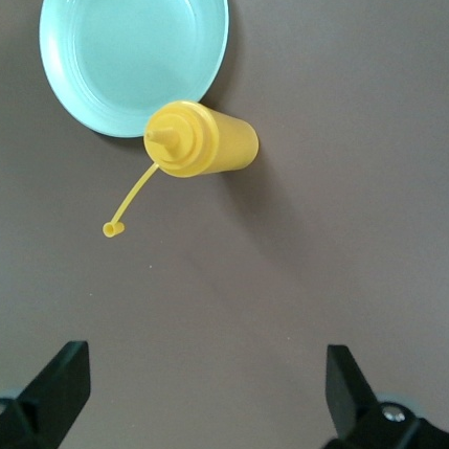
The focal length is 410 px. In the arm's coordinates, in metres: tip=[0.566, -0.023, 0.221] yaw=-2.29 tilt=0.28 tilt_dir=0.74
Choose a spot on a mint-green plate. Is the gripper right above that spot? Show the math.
Mint-green plate: pixel (134, 23)
Spot straight below the gripper: (290, 249)
Error right in the picture ~ -0.152 m
Error up in the picture ~ 0.219 m
Picture right, in the arm's axes = (cos(yaw), sin(yaw)) = (cos(-2.29), sin(-2.29)) = (-0.659, -0.752)
Picture up, in the arm's axes = (-sin(yaw), cos(yaw)) = (0.752, -0.659)
Move = error right * picture right + error up * picture up = -0.152 * (-0.659, -0.752) + 0.219 * (0.752, -0.659) = (0.265, -0.030) m
New position = tip + move = (0.566, -0.023) + (0.265, -0.030) = (0.831, -0.053) m
Length of the move = sqrt(0.265**2 + (-0.030)**2) = 0.267 m
Lined up (within 0.02 m)? 0.267 >= 0.02, so no
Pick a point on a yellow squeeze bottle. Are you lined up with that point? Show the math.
Yellow squeeze bottle: pixel (192, 140)
Spot straight below the gripper: (290, 249)
Error right in the picture ~ -0.035 m
Error up in the picture ~ 0.092 m
Picture right, in the arm's axes = (cos(yaw), sin(yaw)) = (cos(-2.29), sin(-2.29)) = (-0.659, -0.752)
Picture up, in the arm's axes = (-sin(yaw), cos(yaw)) = (0.752, -0.659)
Move = error right * picture right + error up * picture up = -0.035 * (-0.659, -0.752) + 0.092 * (0.752, -0.659) = (0.092, -0.034) m
New position = tip + move = (0.566, -0.023) + (0.092, -0.034) = (0.658, -0.057) m
Length of the move = sqrt(0.092**2 + (-0.034)**2) = 0.098 m
Lined up (within 0.02 m)? 0.098 >= 0.02, so no
